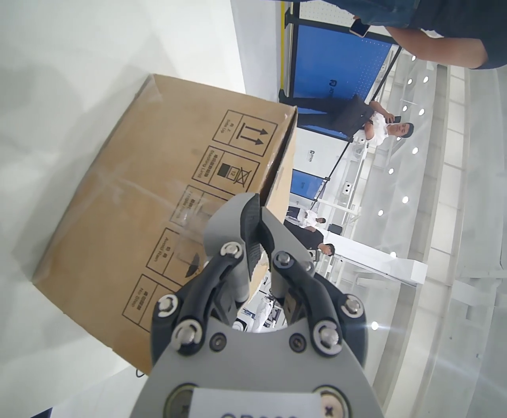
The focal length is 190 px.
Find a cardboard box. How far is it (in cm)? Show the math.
Location: (187, 147)
Edges: (91, 333), (250, 97)
Size in the image = sqrt((250 - 91)^2 + (333 - 97)^2) = 285 px
Physical size ≈ 23.1 cm
Distance from the camera = focal length * physical size / size in the image = 190 * 23.1 / 285 = 15.4 cm
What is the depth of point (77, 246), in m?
0.152
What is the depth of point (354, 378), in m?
0.049
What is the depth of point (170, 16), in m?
0.185
